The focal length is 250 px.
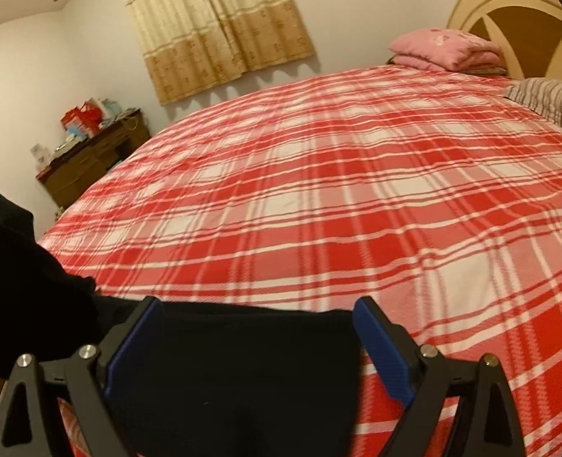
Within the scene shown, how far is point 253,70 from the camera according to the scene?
75.44 inches

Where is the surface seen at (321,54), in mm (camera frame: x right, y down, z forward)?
(380, -1474, 1770)

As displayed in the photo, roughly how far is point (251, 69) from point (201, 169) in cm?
184.1

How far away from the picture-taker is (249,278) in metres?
0.235

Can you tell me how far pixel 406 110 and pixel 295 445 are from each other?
1.948 feet

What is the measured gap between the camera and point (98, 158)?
1.700 meters

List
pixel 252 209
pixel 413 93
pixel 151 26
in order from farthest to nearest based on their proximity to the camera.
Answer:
pixel 151 26
pixel 413 93
pixel 252 209

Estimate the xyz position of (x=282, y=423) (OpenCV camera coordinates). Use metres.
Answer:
(0.004, 0.118, 0.121)

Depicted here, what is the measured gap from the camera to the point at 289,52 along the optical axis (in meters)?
1.747

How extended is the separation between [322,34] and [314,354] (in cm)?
229.4

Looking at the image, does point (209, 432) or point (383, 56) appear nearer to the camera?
point (209, 432)

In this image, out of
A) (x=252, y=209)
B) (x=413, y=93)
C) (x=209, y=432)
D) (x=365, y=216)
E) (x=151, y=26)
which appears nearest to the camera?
(x=209, y=432)

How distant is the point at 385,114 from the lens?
0.483 metres

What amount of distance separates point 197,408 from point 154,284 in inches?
6.63

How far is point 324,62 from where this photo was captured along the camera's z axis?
1816mm

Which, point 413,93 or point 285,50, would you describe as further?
point 285,50

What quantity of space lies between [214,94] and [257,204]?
2237 millimetres

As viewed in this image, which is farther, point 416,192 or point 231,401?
point 416,192

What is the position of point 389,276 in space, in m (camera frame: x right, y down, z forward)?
(0.088, 0.038, 0.189)

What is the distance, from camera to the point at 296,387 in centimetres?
13.8

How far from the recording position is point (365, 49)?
5.467 ft

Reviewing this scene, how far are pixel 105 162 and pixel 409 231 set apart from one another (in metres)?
2.393

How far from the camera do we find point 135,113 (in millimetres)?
2105
